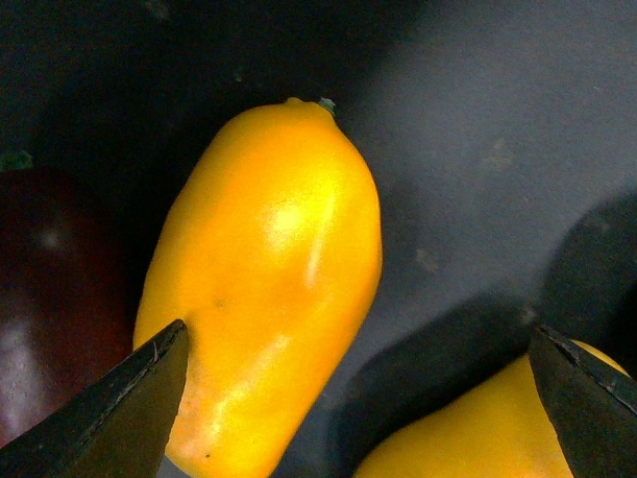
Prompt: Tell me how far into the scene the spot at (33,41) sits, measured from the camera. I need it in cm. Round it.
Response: 14 cm

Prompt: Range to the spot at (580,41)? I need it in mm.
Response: 117 mm

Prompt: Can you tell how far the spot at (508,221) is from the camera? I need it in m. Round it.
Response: 0.13 m

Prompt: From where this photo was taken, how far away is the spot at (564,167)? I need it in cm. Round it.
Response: 12 cm

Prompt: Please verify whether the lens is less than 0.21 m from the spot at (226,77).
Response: yes

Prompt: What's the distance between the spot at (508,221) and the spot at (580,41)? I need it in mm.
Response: 55 mm

